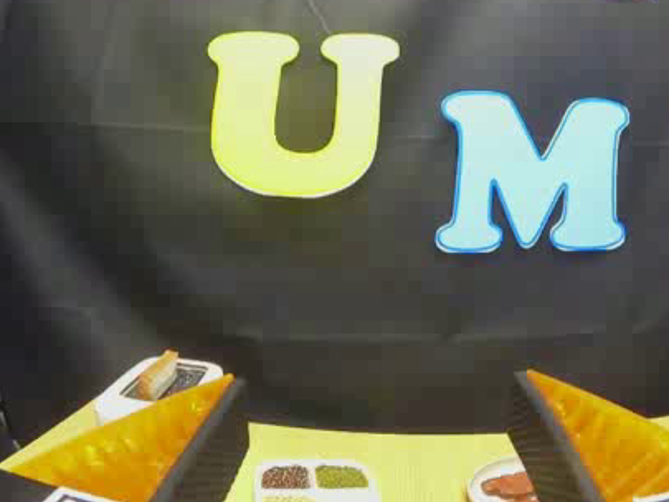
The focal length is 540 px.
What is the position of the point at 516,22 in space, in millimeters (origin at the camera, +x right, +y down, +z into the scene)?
(318, -454, 832)

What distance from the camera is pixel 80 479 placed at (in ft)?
0.32

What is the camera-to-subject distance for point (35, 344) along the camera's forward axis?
2.996ft

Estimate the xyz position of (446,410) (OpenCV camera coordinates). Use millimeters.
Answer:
(180, 313, 865)

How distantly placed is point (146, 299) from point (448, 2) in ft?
2.59

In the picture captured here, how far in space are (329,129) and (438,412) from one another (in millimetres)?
566

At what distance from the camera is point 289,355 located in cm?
87.0

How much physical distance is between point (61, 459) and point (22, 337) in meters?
0.98

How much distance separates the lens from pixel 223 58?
0.85m

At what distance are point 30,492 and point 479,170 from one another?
0.84 meters

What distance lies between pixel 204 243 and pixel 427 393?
45.8 centimetres

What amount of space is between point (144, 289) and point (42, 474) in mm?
828

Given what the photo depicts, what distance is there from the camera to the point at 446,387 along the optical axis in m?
0.86

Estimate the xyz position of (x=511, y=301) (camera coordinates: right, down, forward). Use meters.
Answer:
(0.285, 0.101, 0.852)

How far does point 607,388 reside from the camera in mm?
856

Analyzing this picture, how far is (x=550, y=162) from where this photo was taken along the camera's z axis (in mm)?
838

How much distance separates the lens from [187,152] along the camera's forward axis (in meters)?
0.86

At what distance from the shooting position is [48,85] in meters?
0.86
